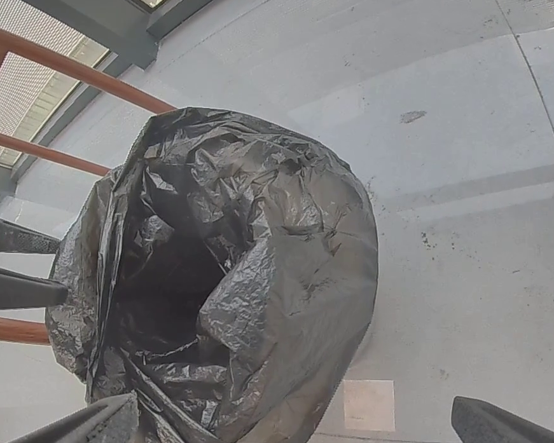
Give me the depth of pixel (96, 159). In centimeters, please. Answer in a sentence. In camera coordinates, pixel (96, 159) has a depth of 95.9 cm.
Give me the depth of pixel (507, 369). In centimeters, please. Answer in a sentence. In camera coordinates, pixel (507, 369) has a depth of 27.0 cm.
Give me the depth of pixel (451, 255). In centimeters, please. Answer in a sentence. In camera coordinates, pixel (451, 255) has a depth of 33.9 cm.
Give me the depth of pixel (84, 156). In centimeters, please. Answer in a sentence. In camera coordinates, pixel (84, 156) has a depth of 103.1 cm.
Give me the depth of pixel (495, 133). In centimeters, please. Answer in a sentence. In camera coordinates, pixel (495, 133) has a depth of 34.2 cm.
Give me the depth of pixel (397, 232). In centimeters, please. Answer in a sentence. In camera coordinates, pixel (397, 232) has a depth of 38.3 cm.
